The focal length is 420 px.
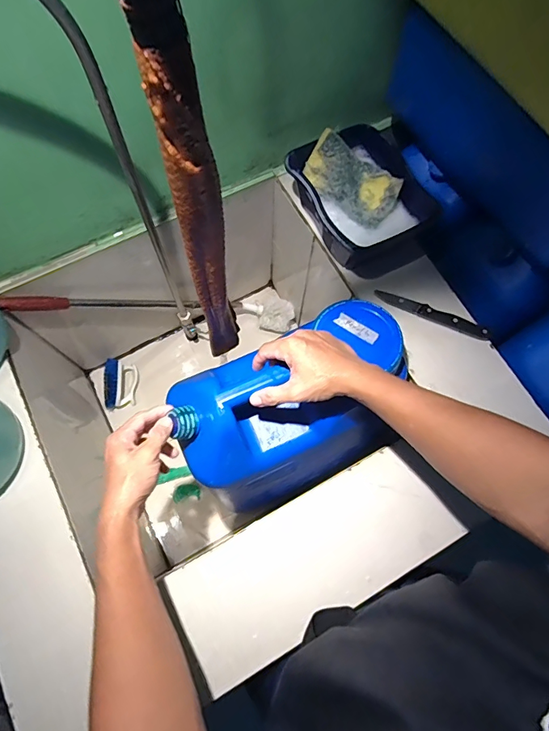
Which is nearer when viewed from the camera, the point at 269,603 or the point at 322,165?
the point at 269,603

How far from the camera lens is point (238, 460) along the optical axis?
1.757ft

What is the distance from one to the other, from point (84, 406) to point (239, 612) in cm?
61.6

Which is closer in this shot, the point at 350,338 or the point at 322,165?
the point at 350,338

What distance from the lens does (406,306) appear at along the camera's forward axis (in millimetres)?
629

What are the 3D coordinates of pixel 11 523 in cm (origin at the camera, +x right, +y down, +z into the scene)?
(-32.6, 19.6, 52.2)

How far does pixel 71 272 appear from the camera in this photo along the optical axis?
2.393 feet

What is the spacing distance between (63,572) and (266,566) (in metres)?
0.24

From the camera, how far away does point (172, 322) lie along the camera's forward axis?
93.6cm

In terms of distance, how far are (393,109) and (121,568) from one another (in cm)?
72.2

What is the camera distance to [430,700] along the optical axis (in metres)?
0.23

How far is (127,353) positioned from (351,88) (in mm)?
696

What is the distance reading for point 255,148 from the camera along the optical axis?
66.3 centimetres

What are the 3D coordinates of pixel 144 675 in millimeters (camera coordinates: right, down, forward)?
(-105, 250, 339)

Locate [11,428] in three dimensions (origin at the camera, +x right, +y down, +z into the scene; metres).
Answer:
(-0.335, 0.080, 0.536)

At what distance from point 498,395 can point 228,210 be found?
2.203 feet

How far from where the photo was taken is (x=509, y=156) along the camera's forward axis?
506 millimetres

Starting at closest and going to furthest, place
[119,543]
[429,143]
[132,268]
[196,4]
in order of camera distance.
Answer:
[119,543] → [196,4] → [429,143] → [132,268]

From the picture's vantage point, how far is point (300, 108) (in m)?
0.65

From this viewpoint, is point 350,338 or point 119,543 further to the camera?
point 350,338

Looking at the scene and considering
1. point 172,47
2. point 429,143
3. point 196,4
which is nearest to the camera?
point 172,47

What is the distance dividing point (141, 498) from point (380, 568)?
302 mm

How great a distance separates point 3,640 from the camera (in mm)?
483
